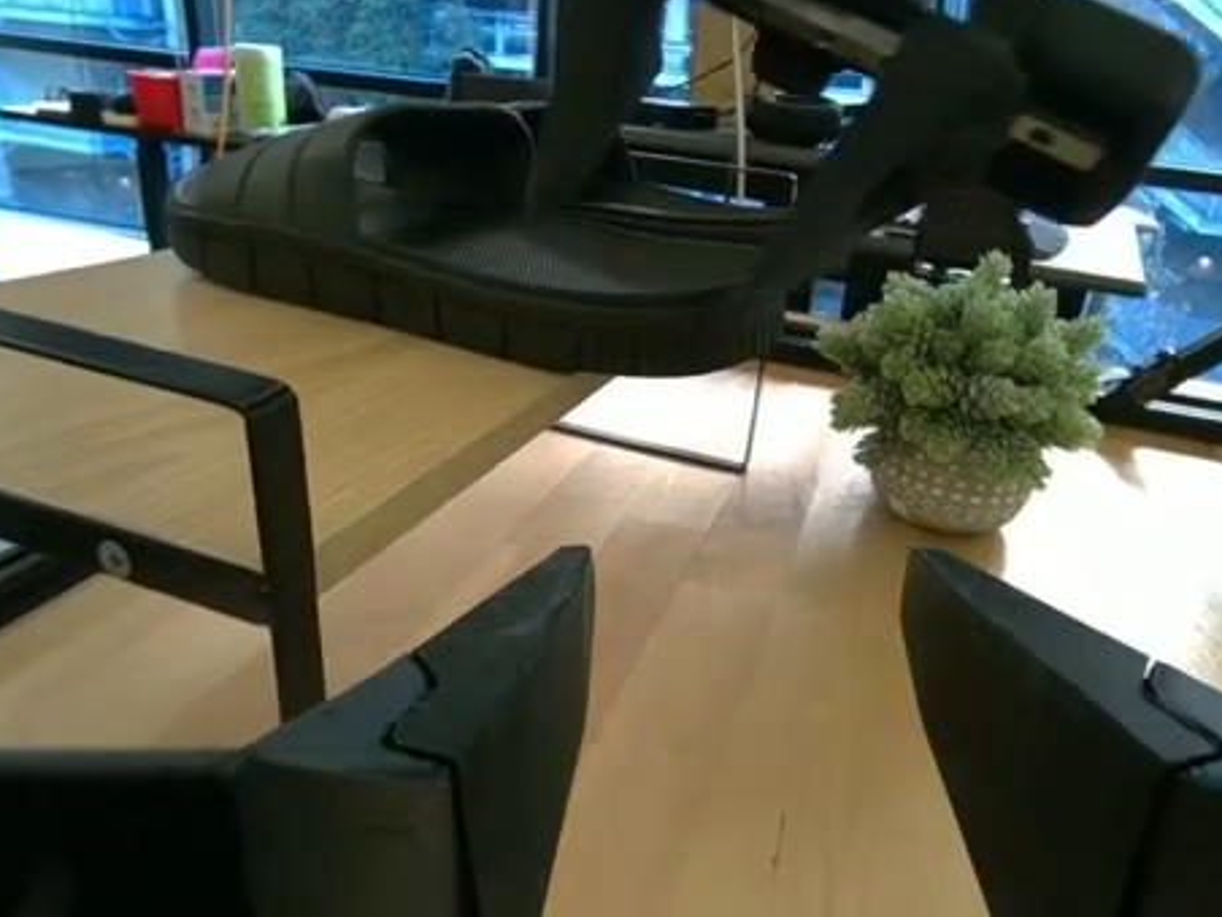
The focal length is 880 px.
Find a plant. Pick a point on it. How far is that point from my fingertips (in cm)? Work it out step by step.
Where the fingertips would meet: at (757, 590), depth ≈ 11.0 cm
Plant: at (971, 366), depth ≈ 44.5 cm
Ahead = object depth − fingertip depth = 44.5 − 11.0 = 33.5 cm
Right of the fingertips ≈ 14.0 cm
Down from the fingertips ≈ -5.5 cm
Distance = √(ahead² + right² + down²) = √(33.5² + 14.0² + (-5.5)²) = 36.7 cm
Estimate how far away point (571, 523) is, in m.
0.463
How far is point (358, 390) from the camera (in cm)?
22.1
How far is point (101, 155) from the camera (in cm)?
358.0
